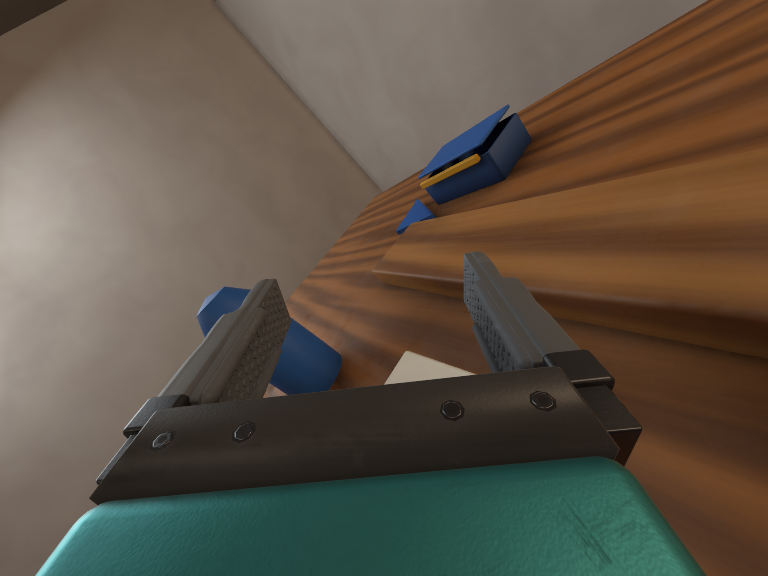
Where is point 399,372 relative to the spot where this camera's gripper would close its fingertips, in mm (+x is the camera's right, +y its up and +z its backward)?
(19, -69, -85)

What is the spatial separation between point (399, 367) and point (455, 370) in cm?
5.9

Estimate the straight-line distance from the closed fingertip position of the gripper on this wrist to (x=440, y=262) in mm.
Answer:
154

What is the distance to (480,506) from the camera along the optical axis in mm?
43

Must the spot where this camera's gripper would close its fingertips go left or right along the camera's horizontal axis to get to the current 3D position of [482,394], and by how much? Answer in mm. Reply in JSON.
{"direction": "right", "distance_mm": 27}

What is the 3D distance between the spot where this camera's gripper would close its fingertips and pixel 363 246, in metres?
0.54

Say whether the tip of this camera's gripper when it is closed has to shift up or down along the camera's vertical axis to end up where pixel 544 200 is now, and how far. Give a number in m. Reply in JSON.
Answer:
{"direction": "up", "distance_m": 0.072}

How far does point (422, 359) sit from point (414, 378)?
1.6 centimetres

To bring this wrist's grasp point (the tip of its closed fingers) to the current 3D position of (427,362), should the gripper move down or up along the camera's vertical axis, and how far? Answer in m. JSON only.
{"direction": "down", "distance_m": 0.056}

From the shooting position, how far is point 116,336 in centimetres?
163.1

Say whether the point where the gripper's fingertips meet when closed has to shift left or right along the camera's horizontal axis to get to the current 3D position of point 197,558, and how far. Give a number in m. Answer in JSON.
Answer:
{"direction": "left", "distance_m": 0.021}

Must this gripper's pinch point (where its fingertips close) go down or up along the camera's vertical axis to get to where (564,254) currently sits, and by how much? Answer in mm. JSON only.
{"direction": "up", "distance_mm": 22}

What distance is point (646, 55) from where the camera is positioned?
342mm

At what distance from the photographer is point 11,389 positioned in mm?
1442

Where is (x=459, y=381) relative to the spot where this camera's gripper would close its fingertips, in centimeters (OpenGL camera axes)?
(2.3, -2.0, 8.9)

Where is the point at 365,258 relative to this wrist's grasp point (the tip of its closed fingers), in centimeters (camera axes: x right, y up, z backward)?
(-3.2, 6.2, -45.0)

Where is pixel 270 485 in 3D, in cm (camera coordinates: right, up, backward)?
(-2.0, -3.5, -5.2)

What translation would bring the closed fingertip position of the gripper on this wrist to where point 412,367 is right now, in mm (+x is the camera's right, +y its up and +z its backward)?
(29, -62, -78)

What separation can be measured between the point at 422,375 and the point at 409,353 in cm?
3.2

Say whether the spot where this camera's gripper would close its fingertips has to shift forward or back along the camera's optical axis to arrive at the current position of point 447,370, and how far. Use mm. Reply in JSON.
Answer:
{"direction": "forward", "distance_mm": 49}
